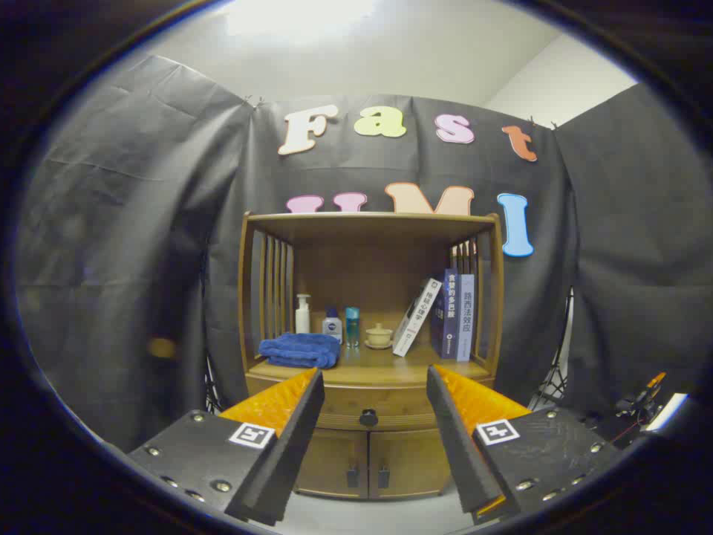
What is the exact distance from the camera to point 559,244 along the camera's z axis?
2.648 ft

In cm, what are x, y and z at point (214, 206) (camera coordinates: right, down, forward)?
(-57.9, -28.7, 83.6)

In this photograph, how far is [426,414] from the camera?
0.407m

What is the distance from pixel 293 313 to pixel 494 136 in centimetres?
130.6

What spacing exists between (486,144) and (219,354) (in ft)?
5.196

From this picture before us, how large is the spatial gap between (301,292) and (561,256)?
113.2 cm

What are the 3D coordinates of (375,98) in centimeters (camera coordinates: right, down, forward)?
(7.1, -103.6, 99.0)

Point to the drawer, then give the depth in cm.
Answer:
[372, 407], 41.5 cm

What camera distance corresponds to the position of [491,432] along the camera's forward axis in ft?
0.179

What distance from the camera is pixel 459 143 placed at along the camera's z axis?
911 millimetres

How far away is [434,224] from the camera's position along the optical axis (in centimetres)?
51.7

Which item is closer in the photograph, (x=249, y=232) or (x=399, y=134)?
(x=249, y=232)

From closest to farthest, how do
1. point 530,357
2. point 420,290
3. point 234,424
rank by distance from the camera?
point 234,424 < point 420,290 < point 530,357

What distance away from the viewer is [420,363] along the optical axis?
538mm

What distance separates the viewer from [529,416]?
0.056m

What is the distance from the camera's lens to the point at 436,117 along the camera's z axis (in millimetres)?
945

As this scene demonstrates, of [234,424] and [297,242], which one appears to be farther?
[297,242]

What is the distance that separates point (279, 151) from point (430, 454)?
52.63 inches
